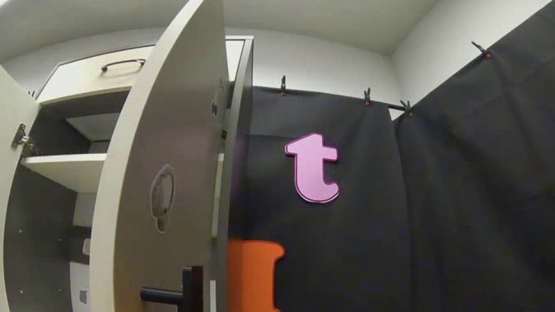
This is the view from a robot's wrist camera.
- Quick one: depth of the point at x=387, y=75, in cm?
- 180.2 cm
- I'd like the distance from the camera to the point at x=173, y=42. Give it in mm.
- 168 mm
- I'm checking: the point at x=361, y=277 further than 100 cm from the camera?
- no
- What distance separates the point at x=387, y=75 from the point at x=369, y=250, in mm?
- 1587 mm
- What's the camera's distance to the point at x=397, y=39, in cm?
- 178.5 cm
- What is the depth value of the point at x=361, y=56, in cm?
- 188.7 cm
